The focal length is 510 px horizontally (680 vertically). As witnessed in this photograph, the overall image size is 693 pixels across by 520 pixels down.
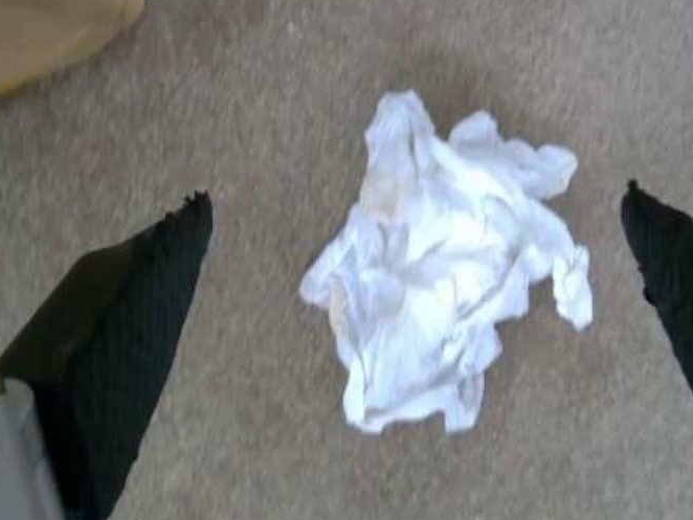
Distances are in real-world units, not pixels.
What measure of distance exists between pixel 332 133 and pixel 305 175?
0.62 inches

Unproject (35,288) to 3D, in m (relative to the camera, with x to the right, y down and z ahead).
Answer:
(-0.105, 0.007, 0.180)

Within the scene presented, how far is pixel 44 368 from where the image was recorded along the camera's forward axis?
0.247 ft

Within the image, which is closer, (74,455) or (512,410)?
(74,455)

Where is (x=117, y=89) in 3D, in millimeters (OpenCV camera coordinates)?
(-80, -45, 180)

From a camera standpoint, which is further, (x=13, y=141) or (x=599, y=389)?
(x=599, y=389)

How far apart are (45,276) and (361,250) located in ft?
0.35

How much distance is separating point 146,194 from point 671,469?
0.23 m

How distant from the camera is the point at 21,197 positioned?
17.8 centimetres

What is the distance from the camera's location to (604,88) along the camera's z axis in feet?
0.66

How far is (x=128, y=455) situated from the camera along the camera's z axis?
0.09 metres

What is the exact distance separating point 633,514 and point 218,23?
226mm

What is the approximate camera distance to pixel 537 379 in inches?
8.08

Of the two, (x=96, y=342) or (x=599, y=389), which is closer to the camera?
(x=96, y=342)

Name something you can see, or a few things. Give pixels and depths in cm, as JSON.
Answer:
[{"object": "white tissue", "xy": [447, 268], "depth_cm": 17.5}]

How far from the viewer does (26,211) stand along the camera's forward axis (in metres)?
0.18

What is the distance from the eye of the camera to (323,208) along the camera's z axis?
19.2cm

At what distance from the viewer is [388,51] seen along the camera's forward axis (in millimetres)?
191
